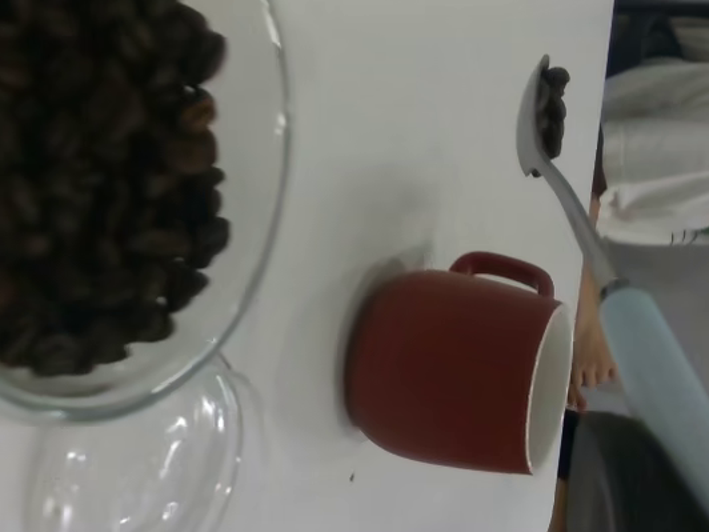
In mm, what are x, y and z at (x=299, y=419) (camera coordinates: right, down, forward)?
(-24, 67, 352)

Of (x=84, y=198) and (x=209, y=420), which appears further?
(x=209, y=420)

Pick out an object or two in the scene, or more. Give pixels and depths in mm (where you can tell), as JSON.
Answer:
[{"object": "white garment", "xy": [681, 143], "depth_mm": 1058}, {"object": "blue spoon", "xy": [671, 398]}]

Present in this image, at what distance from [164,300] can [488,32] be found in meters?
0.39

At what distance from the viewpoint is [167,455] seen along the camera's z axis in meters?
0.27

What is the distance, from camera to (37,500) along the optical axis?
226 millimetres

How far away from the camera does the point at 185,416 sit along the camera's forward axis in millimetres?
280

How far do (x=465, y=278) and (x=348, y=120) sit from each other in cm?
9.6

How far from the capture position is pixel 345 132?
1.166 feet

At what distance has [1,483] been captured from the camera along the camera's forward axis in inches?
8.44

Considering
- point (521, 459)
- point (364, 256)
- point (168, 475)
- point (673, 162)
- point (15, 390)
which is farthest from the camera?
point (673, 162)

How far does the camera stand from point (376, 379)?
1.201 ft

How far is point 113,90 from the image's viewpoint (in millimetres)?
138

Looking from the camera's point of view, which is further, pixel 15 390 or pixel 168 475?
pixel 168 475

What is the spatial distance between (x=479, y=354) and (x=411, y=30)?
0.16 meters

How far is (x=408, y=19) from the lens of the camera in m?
0.39

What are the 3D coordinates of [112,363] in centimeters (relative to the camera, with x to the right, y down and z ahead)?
(-4.1, 1.7, 13.9)

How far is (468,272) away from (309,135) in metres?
0.15
